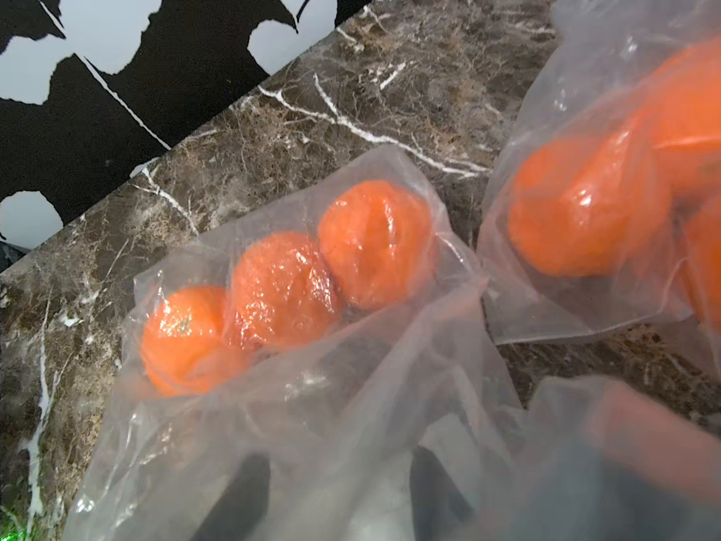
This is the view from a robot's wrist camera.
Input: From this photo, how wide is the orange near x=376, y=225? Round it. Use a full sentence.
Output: Width-wise, the orange near x=376, y=225 comes in at 6 cm.
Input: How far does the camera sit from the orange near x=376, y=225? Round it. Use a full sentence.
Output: The depth of the orange near x=376, y=225 is 17 cm.
